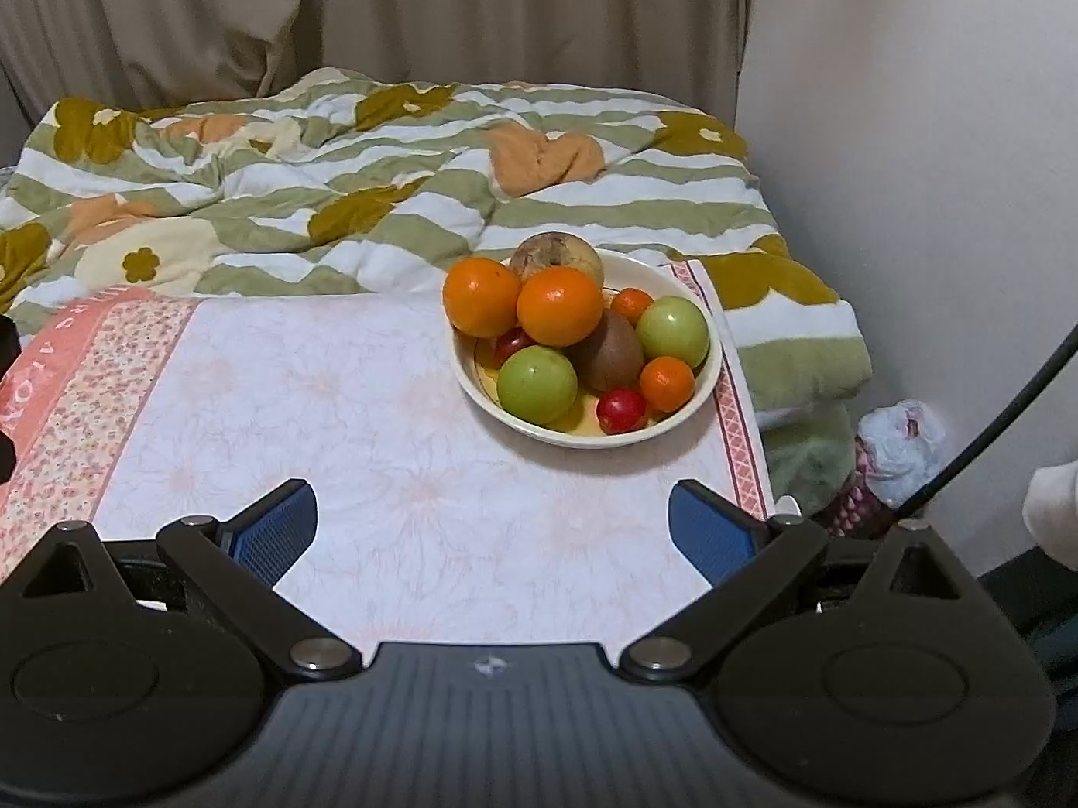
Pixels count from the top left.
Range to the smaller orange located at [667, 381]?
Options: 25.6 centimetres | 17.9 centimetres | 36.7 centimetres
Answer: 36.7 centimetres
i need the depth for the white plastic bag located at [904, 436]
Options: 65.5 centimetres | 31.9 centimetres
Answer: 65.5 centimetres
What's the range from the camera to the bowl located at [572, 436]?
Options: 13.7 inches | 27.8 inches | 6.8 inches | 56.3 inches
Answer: 13.7 inches
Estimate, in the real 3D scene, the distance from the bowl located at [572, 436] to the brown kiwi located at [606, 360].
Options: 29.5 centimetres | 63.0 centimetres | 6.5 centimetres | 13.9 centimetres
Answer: 6.5 centimetres
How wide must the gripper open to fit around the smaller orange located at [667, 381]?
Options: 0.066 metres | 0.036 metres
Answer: 0.036 metres
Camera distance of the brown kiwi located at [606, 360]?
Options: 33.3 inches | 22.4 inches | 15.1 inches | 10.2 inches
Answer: 15.1 inches
